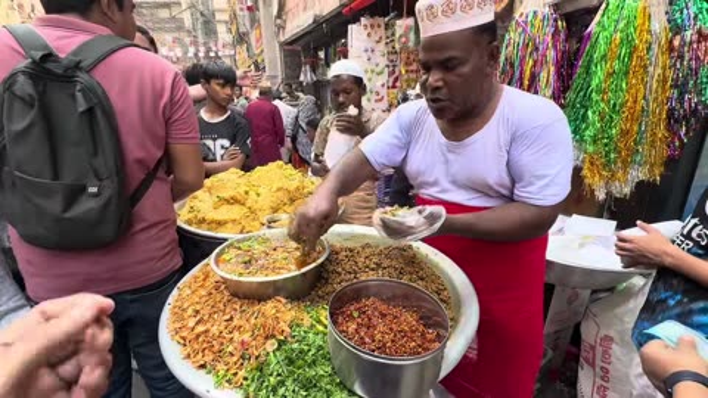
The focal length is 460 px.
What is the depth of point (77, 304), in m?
0.598
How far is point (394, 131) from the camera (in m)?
1.097
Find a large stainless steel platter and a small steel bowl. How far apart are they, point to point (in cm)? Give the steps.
Large stainless steel platter: pixel (211, 233), depth ≈ 142.1 cm
Small steel bowl: pixel (275, 282), depth ≈ 92.3 cm
Offset across the image ≈ 28.6 cm
Depth offset = 142.1 − 92.3 = 49.8 cm
Total distance = √(offset across the image² + depth offset²) = √(28.6² + 49.8²) = 57.4 cm
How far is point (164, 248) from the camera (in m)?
1.162
